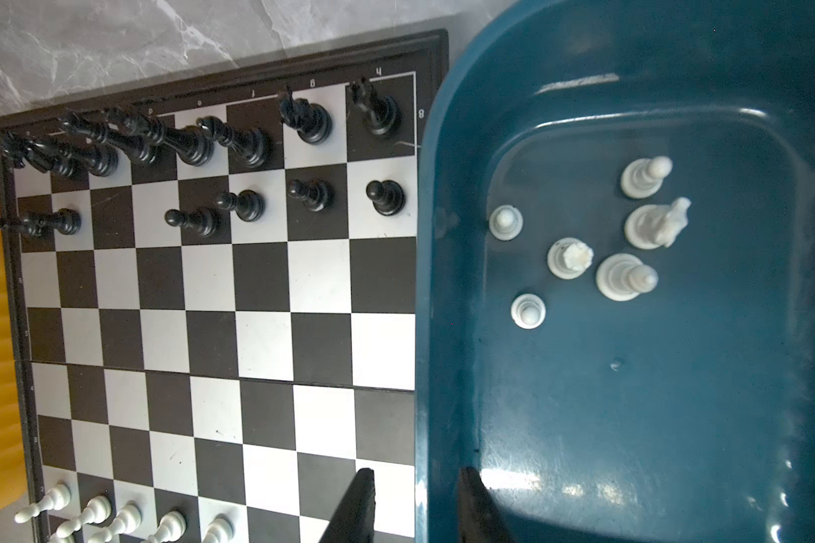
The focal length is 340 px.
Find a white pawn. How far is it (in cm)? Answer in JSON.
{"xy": [645, 172], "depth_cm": 13.8}
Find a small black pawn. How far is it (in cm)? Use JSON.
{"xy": [388, 197], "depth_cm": 15.2}
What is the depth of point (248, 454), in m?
0.20
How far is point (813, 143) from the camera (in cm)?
13.3
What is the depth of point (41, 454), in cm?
24.5
